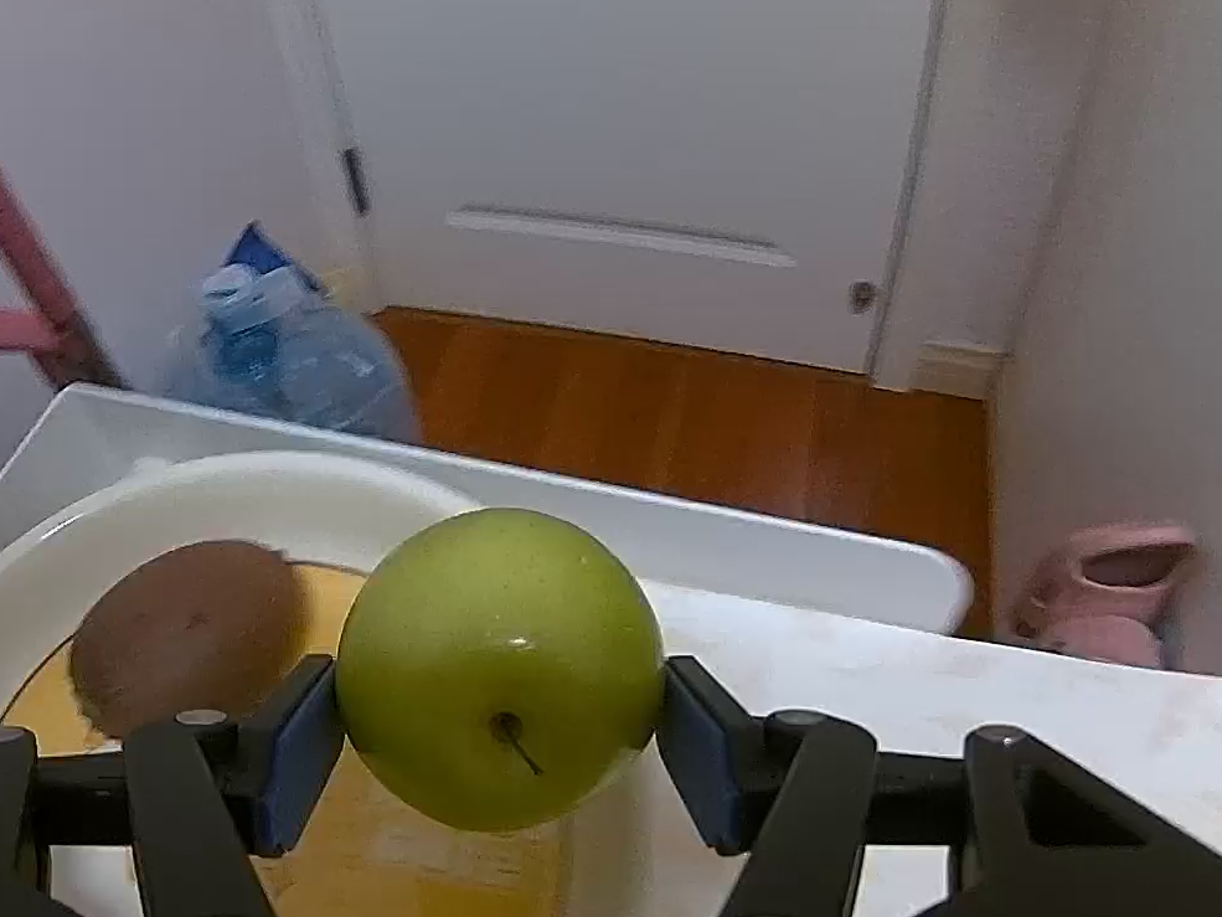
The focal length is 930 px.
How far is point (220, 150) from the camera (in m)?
1.07
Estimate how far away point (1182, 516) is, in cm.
55.5
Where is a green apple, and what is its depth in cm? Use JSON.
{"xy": [496, 658], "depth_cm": 11.5}
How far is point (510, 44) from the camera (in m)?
1.06
